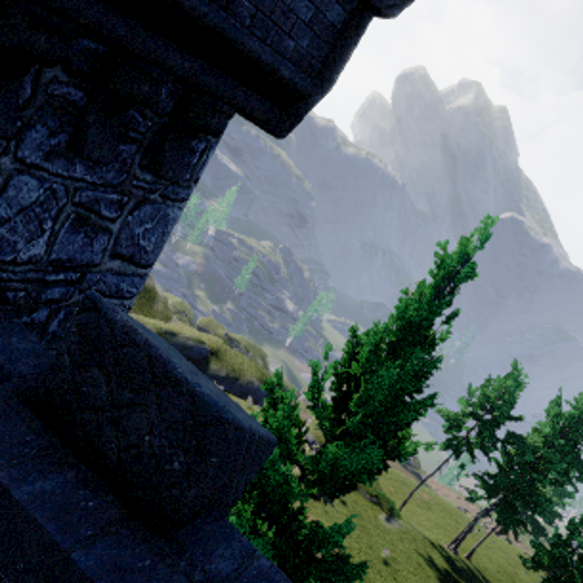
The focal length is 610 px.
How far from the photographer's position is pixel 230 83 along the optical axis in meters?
5.42

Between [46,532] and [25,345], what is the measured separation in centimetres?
193

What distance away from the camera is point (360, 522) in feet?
112

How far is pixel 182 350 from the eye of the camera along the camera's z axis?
4385 centimetres

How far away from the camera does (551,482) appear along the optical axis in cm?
3564

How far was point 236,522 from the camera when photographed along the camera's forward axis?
9.38 meters

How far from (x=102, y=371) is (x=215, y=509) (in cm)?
133

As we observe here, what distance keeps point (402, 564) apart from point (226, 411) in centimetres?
3317

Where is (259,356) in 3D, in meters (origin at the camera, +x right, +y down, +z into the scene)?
(-4.14, 8.40, 74.11)

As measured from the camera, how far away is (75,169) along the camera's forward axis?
5054 millimetres

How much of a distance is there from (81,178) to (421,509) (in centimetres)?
4383

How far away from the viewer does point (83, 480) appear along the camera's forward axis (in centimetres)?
372

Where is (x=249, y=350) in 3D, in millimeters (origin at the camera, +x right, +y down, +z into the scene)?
(-5191, 7531, 72517)

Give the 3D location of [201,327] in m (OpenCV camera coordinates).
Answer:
(-10.73, 4.73, 71.45)

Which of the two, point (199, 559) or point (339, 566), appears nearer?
point (199, 559)

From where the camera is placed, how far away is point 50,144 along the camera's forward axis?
185 inches

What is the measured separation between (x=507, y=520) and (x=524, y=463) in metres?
3.54

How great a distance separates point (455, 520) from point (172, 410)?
4717 cm

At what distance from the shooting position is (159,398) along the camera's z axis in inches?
143
